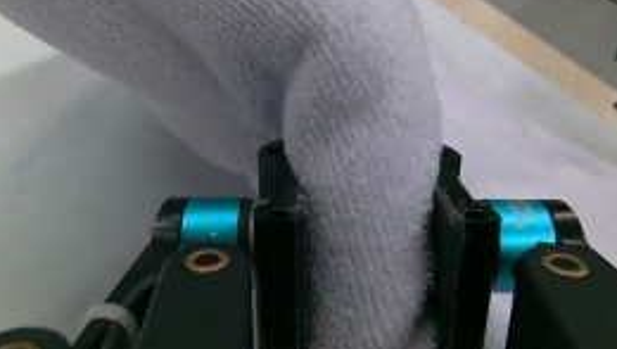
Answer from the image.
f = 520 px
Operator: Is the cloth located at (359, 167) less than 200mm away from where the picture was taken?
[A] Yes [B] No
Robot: [A] Yes
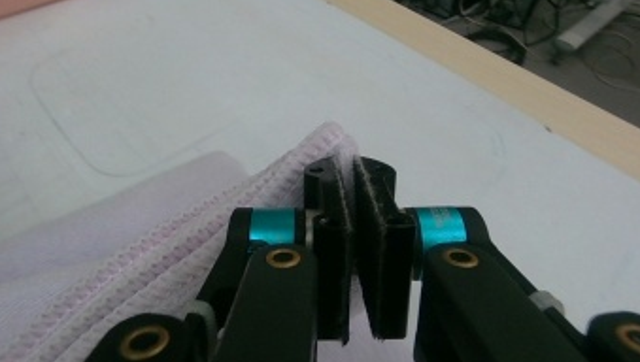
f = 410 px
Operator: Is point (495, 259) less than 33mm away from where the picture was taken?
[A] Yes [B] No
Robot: [B] No
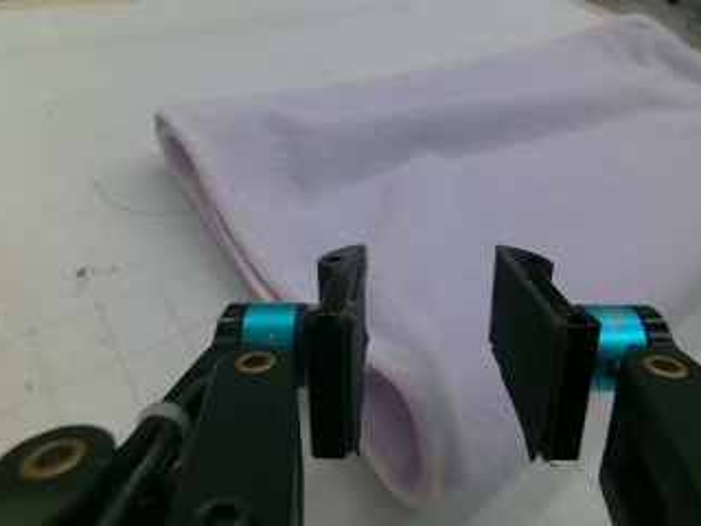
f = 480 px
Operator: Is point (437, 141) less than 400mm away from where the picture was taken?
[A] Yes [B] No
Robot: [A] Yes
